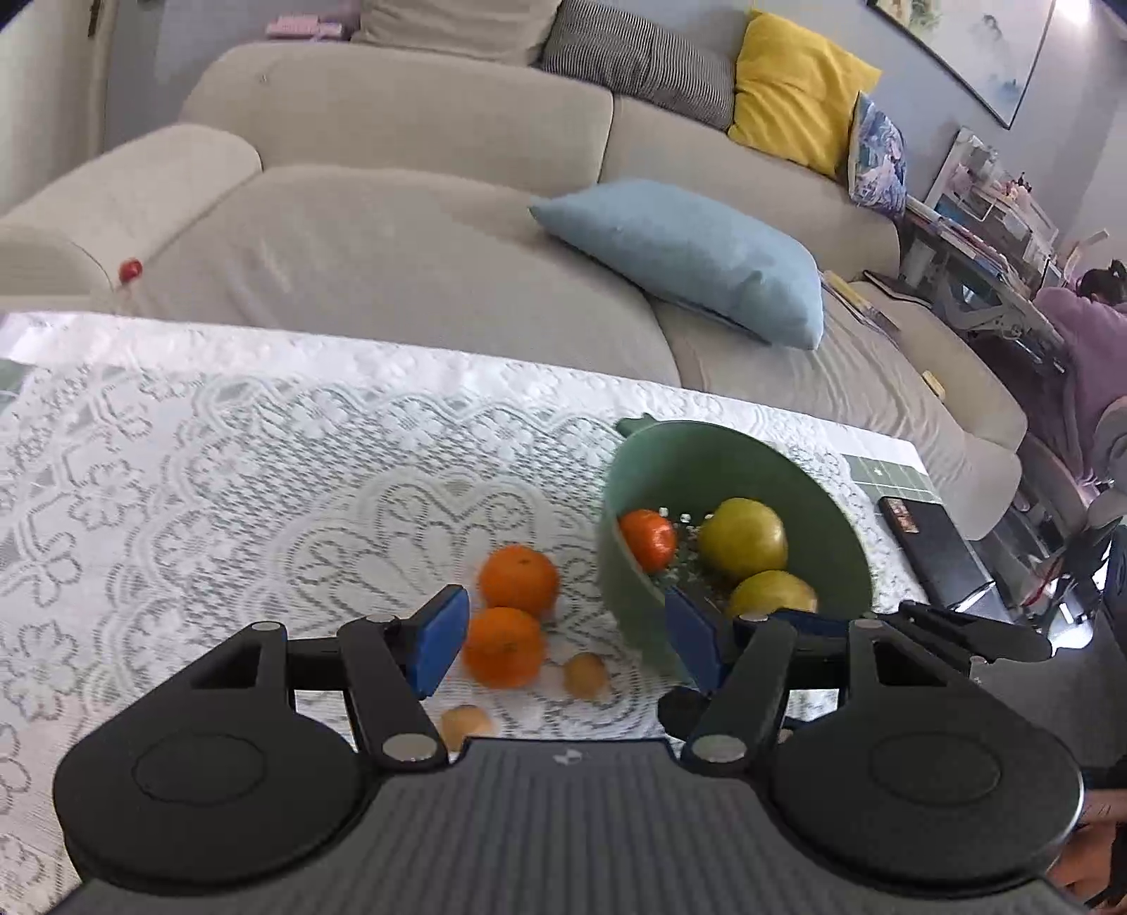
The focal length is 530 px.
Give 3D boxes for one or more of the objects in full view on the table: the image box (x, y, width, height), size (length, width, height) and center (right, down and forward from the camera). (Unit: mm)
orange fruit: [462, 607, 84, 82], [42, 38, 39], [-34, 107, 269] mm
small brown ball: [563, 652, 46, 49], [24, 21, 23], [10, 126, 279] mm

